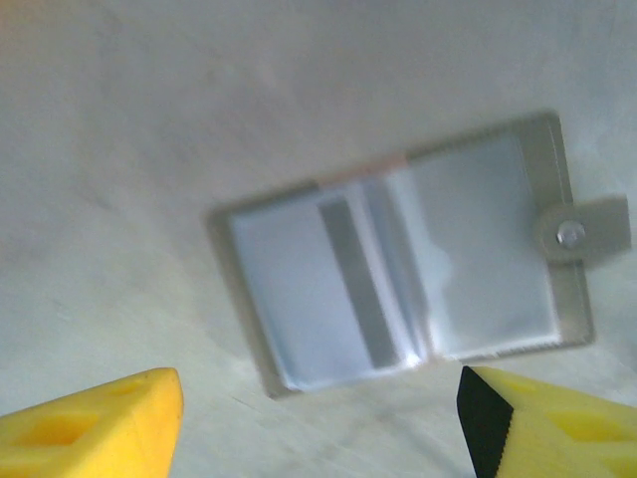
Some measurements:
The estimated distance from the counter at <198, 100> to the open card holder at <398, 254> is 120 millimetres.
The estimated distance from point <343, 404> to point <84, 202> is 177 millimetres.
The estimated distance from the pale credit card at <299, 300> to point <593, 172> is 144 millimetres.
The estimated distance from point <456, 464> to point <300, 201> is 163 millimetres.
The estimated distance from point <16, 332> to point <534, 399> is 278 millimetres.
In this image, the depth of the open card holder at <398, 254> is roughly 187 millimetres.
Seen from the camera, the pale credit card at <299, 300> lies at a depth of 199 millimetres.
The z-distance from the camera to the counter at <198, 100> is 185 millimetres.
